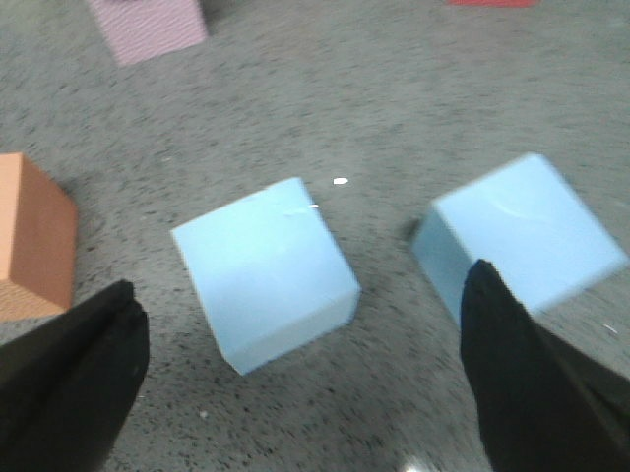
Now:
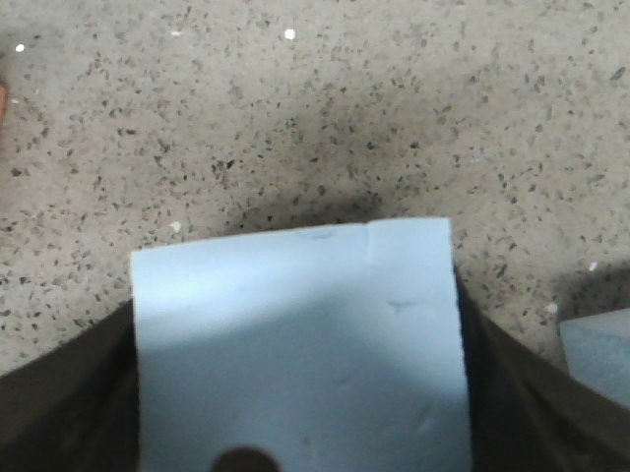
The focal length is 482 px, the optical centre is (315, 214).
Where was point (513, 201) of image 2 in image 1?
[365, 195]
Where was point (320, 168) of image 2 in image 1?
hidden
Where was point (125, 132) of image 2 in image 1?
[149, 213]
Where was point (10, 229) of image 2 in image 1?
[92, 279]
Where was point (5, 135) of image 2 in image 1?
[79, 231]
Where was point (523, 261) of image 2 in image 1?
[379, 222]
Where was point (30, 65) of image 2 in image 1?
[87, 192]
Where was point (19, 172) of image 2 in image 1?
[91, 248]
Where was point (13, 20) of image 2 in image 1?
[72, 173]
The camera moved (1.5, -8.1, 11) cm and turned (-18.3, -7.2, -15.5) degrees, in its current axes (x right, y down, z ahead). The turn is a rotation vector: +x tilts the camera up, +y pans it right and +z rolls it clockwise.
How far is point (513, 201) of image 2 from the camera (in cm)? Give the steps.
Match in image 1: (365, 195)
Lens distortion: small
With the camera's turn undone = (365, 195) rotated by (18.3, 7.2, 15.5) degrees = (458, 57)
Parallax in y = 57 - 201 = -144 px
Pixels from centre = 57 - 214 = -157 px
Depth = (focal length · move down - pixels from centre · move ahead) / parallax = (482 · (-8.1) - (-157) · 11) / (-144) = (-3904.2 - (-1727)) / (-144) = -2177.2 / (-144) = 15.1 cm
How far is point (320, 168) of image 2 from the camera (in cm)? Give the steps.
Match in image 1: hidden, so can't triangulate
Estimated depth ≈ 15.2 cm
